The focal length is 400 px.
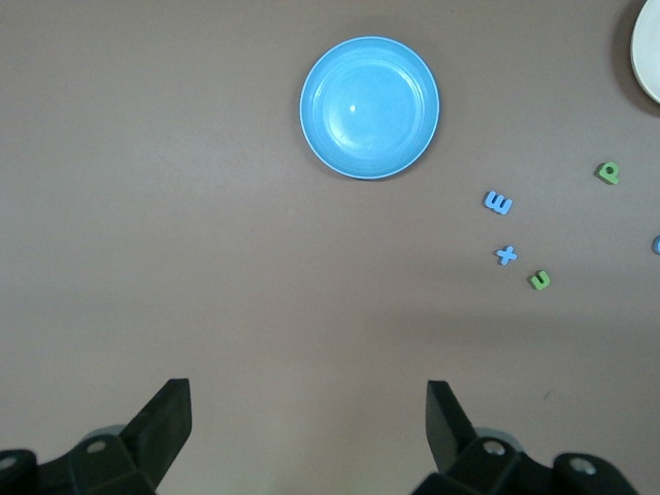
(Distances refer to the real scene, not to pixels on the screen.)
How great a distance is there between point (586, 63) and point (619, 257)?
0.291 m

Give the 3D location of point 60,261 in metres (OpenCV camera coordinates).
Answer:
(-0.448, 0.016, 0.650)

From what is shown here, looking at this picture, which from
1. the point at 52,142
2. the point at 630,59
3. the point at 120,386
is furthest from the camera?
the point at 120,386

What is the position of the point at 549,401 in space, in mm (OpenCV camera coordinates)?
(346, 240, 635)

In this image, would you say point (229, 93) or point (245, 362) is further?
point (245, 362)

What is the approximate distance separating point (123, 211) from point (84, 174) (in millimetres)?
85

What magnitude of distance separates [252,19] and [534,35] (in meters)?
0.414

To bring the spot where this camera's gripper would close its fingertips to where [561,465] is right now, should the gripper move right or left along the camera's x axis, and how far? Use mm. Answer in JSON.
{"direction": "right", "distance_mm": 66}

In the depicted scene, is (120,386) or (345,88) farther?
(120,386)

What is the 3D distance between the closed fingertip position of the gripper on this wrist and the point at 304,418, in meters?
0.542

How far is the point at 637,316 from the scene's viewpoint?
0.613m

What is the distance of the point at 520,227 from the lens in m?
0.606

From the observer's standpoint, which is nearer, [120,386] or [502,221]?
[502,221]

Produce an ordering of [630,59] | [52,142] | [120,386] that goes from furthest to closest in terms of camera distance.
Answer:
[120,386]
[52,142]
[630,59]

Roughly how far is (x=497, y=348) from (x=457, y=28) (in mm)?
487

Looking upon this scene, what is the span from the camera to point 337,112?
0.594m

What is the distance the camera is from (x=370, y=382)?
647 millimetres

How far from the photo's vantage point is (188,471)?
2.245 ft

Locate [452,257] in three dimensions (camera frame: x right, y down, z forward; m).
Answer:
(0.183, 0.008, 0.616)

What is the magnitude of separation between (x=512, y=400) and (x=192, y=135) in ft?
2.154

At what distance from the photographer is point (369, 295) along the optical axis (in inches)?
24.81

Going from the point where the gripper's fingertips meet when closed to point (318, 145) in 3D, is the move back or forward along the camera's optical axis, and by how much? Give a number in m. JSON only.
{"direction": "forward", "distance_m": 0.427}

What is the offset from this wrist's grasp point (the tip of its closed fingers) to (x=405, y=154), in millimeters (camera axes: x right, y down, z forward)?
(116, -205, 420)

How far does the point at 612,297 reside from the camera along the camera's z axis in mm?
611

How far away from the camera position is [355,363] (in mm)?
645

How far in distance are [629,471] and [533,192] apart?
1.576 ft

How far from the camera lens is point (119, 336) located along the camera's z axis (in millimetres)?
660
